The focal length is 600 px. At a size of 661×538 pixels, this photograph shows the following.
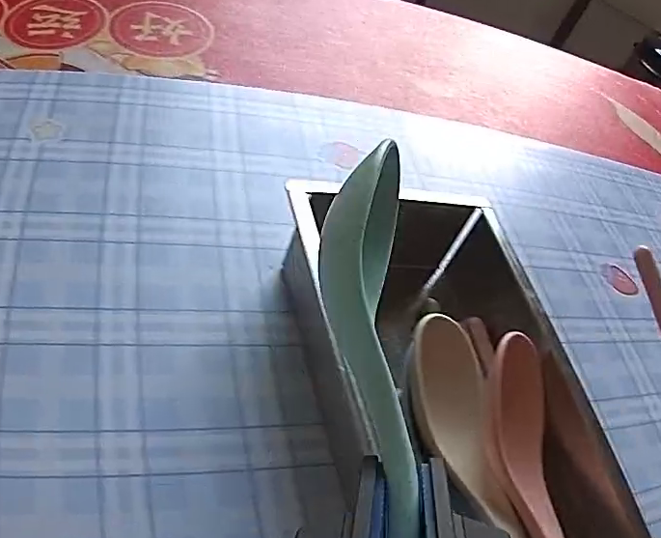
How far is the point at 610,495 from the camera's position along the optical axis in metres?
0.182

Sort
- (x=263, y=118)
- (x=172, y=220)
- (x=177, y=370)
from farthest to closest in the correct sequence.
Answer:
(x=263, y=118)
(x=172, y=220)
(x=177, y=370)

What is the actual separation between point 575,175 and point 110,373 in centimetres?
34.7

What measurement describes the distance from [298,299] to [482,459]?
9.4 cm

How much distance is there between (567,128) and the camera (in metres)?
0.457

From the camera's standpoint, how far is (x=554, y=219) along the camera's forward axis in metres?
0.354

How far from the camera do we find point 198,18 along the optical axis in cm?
38.5

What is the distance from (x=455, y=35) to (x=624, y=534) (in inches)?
18.03

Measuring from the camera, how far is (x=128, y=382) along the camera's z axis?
198 mm

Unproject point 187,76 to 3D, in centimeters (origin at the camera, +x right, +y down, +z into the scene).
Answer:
(-8.6, -11.4, 33.4)

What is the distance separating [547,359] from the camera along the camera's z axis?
217 mm

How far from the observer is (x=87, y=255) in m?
0.228

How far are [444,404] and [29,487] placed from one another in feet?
0.473

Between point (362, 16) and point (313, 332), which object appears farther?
point (362, 16)

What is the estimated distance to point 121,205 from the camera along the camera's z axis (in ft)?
0.824

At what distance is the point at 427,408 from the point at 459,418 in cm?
1.4

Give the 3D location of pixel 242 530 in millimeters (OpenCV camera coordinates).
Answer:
(-30, 82, 175)

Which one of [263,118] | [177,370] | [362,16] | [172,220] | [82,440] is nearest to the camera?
[82,440]

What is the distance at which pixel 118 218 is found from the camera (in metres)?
0.246

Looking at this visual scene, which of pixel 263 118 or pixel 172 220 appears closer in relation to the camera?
pixel 172 220

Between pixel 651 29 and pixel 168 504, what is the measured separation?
1.713m

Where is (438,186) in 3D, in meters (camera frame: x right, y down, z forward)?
(0.061, -0.047, 0.334)

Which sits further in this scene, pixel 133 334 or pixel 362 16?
pixel 362 16
